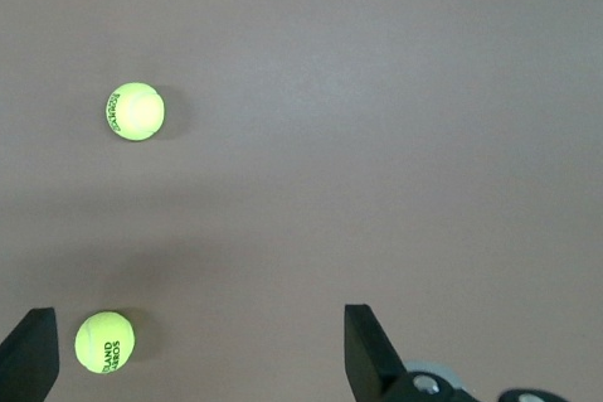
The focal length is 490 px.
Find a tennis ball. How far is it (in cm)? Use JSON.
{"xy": [136, 110], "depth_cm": 54.2}
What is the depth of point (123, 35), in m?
0.602
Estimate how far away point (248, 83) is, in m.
0.604
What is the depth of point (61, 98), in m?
0.603
